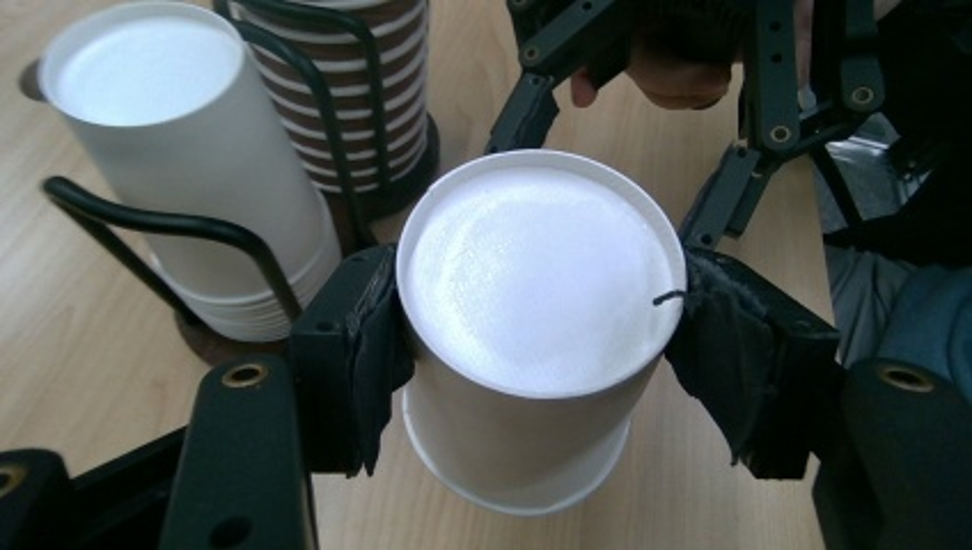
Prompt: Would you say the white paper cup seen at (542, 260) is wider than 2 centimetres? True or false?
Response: true

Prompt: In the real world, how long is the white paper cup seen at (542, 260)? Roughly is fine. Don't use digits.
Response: nine centimetres

